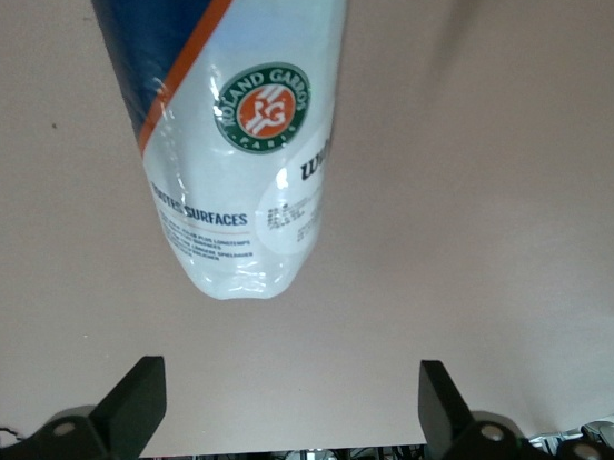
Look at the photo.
I need to know: is the can at (229, 117) nearer the camera than the spot at pixel (98, 151) is? -> Yep
Tell me the distance from the viewpoint to the spot at pixel (506, 338). -> 18.0 inches
i need the depth for the spot at pixel (517, 186) -> 10.2 inches
Work out how far the spot at pixel (96, 431) is from the camera's viewpoint. -> 4.2 inches
In this picture, how far from the camera is the spot at pixel (214, 361)? -> 17.9 inches
